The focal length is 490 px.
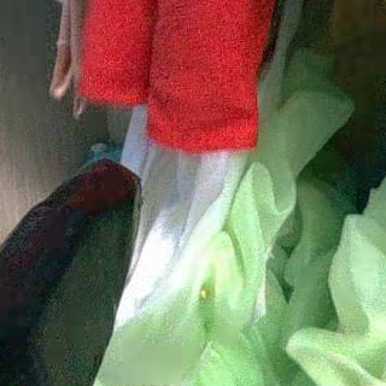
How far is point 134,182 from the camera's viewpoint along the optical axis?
9.5cm

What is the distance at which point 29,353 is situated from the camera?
0.06 metres

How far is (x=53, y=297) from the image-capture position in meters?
0.07

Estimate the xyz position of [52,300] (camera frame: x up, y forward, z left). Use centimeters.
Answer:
(-1.3, 6.5, 1.7)

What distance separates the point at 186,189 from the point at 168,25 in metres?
0.11

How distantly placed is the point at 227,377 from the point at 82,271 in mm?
253

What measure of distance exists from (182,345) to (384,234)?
0.12 metres

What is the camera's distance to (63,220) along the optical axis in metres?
0.07

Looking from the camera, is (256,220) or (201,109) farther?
(256,220)

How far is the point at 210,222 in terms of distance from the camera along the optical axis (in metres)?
0.22

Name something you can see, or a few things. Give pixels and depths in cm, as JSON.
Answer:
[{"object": "light-green garment", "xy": [355, 293], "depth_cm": 22.0}]

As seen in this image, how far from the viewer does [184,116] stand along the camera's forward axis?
121 millimetres

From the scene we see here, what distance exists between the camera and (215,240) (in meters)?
0.23

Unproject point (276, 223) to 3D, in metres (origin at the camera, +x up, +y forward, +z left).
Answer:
(-0.016, 0.253, -0.044)

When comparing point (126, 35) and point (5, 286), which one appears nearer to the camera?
point (5, 286)

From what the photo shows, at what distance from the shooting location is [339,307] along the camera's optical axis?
226 mm

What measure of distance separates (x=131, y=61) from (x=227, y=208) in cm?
10.9

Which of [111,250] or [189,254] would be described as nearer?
[111,250]
